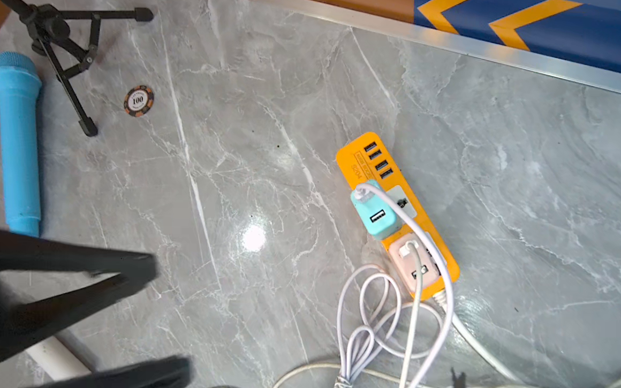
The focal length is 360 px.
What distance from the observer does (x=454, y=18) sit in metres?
0.407

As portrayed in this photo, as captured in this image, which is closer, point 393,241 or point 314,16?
point 393,241

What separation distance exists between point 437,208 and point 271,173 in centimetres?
18.5

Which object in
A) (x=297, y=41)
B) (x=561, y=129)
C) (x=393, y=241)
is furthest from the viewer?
(x=297, y=41)

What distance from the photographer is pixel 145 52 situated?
1.670ft

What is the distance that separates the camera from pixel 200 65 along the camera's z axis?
480 mm

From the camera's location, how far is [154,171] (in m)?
0.452

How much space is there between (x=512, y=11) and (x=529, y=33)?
34 millimetres

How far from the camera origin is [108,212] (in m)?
0.453

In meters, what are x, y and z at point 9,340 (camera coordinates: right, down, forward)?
(-0.130, 0.060, 0.171)

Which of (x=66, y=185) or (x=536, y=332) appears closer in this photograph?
(x=536, y=332)

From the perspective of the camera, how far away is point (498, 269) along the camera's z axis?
322mm

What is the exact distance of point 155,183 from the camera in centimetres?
44.7

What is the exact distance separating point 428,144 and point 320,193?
0.410 feet

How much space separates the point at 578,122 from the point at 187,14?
19.30 inches

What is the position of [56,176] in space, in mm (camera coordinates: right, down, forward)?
(-313, -18, 488)

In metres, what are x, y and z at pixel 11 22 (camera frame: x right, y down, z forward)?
(-0.438, -0.235, 0.594)

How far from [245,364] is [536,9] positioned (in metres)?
0.443

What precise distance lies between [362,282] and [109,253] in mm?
235

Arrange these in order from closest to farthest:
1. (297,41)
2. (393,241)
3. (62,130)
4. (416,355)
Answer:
(393,241)
(416,355)
(297,41)
(62,130)

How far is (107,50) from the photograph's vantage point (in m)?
0.527

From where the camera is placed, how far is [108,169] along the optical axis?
1.543ft

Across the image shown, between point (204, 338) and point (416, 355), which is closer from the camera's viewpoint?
point (416, 355)
